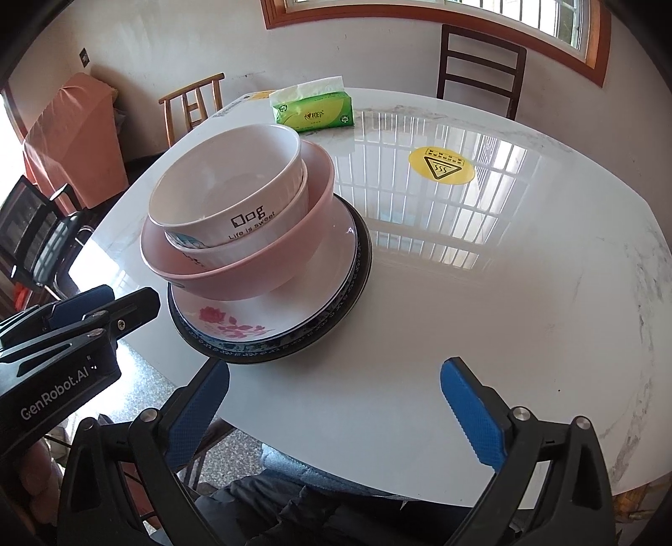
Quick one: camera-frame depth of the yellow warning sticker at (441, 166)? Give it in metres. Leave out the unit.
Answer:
0.310
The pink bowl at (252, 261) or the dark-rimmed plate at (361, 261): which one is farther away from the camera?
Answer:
dark-rimmed plate
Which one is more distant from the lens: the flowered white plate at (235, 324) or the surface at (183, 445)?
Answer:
flowered white plate at (235, 324)
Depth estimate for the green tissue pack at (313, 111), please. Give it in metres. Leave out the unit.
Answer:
0.352
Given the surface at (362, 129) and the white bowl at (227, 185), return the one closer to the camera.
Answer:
white bowl at (227, 185)
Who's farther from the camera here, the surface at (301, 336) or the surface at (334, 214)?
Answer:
surface at (334, 214)
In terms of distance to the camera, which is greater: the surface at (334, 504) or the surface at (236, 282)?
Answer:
surface at (334, 504)
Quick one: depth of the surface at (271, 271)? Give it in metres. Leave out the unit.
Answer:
0.141
